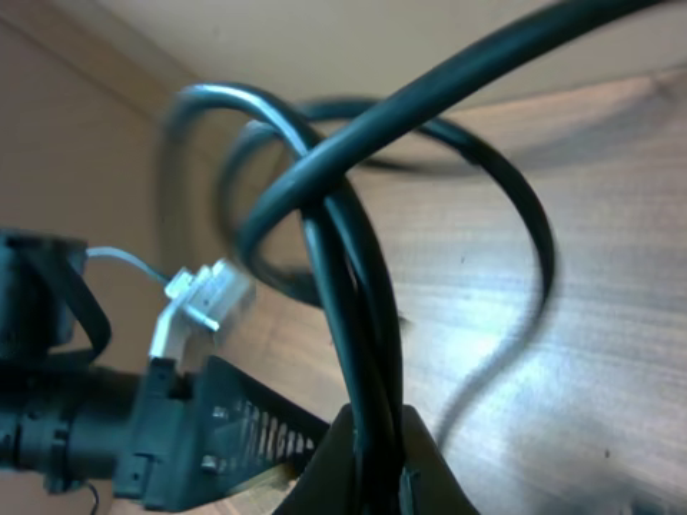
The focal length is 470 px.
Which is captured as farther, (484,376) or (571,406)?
(484,376)

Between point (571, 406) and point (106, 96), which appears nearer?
point (571, 406)

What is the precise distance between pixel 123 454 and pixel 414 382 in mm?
303

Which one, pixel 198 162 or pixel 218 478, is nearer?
pixel 218 478

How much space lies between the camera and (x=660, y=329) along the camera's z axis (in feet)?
1.043

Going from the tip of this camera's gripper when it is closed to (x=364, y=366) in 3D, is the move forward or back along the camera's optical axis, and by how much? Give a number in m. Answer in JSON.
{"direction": "back", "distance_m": 0.017}

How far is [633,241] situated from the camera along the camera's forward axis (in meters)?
0.359

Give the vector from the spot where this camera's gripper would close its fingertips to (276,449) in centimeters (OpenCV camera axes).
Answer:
(-3.7, 5.2, 11.8)

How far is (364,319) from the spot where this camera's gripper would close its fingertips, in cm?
2.9

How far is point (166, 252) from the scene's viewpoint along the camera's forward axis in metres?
0.851

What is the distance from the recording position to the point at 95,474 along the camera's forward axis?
0.771 ft

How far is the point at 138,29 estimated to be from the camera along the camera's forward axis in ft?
2.552

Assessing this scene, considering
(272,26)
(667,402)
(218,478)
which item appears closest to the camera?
(218,478)

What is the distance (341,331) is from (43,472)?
0.233 m

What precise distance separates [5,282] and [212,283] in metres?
0.096

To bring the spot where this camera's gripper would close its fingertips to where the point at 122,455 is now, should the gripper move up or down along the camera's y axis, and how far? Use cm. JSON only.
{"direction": "down", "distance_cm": 5.4}

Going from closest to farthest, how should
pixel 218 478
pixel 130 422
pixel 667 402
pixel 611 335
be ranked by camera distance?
pixel 218 478
pixel 130 422
pixel 667 402
pixel 611 335

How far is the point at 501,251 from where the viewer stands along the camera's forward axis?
45.2 centimetres

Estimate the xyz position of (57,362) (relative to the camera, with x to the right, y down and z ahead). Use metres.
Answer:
(-0.149, 0.055, 0.255)

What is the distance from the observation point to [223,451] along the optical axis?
207 mm

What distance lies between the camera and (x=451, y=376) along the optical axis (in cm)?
43.4

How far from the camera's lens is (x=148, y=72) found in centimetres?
81.1

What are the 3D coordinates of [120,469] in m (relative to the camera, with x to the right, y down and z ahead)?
(-0.098, 0.094, 0.212)

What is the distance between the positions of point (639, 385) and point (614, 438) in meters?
0.042

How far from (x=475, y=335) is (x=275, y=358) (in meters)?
0.323

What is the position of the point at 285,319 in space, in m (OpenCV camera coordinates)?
(-0.082, 0.090, 0.681)

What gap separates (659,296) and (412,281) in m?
0.253
